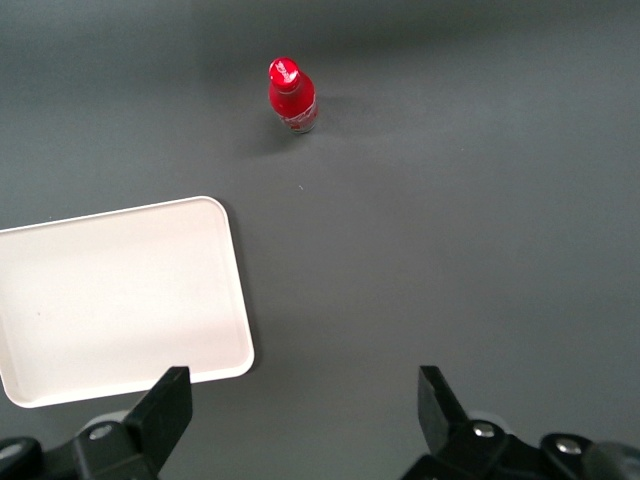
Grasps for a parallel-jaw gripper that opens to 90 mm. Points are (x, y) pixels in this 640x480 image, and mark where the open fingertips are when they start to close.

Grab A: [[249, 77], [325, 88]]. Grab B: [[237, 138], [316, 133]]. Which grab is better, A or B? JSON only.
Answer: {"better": "A", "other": "misses"}

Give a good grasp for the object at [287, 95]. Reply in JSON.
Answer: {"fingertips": [[262, 99], [317, 81]]}

